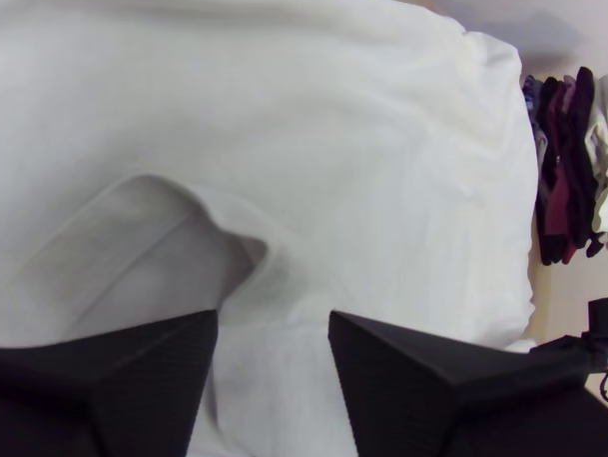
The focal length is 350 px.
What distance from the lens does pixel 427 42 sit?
0.255 meters

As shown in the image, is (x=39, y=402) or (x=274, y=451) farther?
(x=274, y=451)

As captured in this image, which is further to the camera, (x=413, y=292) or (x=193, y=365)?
(x=413, y=292)

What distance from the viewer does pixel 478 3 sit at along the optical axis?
357 millimetres

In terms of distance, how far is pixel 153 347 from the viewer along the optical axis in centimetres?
5.9

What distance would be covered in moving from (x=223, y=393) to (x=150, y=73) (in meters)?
0.138

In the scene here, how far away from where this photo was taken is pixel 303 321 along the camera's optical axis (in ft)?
0.541

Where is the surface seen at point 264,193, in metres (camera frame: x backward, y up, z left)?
(-0.151, 0.015, 0.018)

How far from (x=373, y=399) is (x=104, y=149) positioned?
117mm

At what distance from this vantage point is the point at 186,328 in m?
0.079

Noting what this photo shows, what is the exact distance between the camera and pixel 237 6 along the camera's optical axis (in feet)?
0.461

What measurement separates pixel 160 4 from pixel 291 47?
0.233 ft

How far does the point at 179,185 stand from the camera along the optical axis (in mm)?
126

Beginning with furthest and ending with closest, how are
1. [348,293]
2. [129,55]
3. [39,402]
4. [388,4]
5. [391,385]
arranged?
1. [388,4]
2. [348,293]
3. [129,55]
4. [391,385]
5. [39,402]

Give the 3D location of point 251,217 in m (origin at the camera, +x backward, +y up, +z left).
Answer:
(-0.147, 0.005, 0.023)

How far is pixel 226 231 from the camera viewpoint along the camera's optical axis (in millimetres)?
139

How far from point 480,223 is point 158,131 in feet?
1.021

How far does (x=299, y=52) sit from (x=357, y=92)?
0.047 meters

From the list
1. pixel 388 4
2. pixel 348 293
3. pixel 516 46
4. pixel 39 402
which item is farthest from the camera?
pixel 516 46

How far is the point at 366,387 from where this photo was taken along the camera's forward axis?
0.255 ft

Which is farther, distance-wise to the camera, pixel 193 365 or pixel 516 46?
pixel 516 46

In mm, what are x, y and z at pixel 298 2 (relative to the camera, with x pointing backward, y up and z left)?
(-166, 128, 0)

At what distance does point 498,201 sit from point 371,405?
1.150 feet
